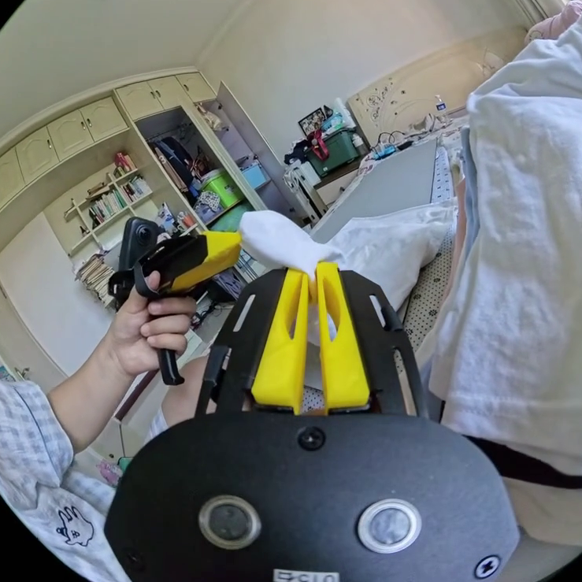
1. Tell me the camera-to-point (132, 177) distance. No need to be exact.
2.7m
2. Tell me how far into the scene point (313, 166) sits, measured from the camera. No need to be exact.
2.7m
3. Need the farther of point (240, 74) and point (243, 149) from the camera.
Point (243, 149)
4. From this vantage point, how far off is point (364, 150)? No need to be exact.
2.3m
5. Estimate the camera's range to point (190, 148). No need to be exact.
3.3m
